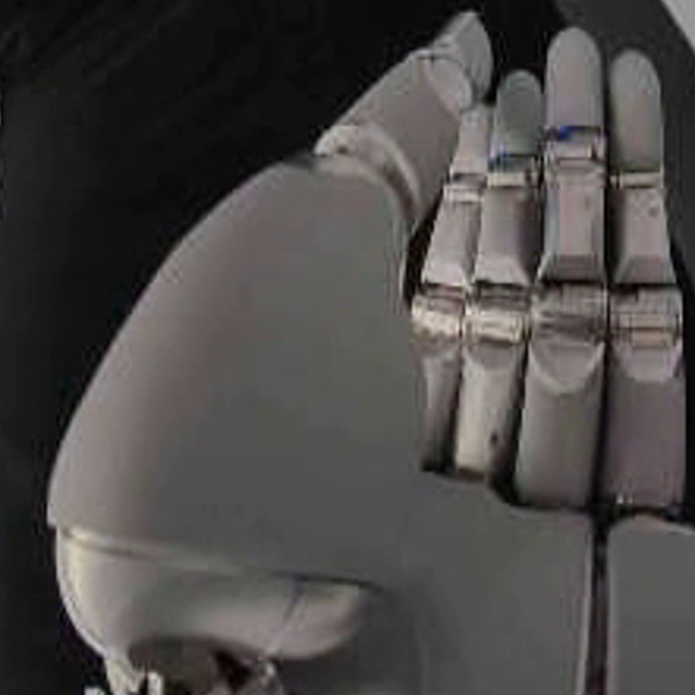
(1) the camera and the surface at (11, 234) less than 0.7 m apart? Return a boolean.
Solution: false
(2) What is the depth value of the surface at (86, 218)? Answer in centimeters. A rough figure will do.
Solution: 96 cm
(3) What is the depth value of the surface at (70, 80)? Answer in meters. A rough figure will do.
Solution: 1.12 m
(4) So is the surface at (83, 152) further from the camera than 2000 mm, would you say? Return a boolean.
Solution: false
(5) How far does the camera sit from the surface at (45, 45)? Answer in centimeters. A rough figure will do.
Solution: 128 cm
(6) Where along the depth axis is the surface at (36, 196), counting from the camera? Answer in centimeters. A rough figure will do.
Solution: 112 cm
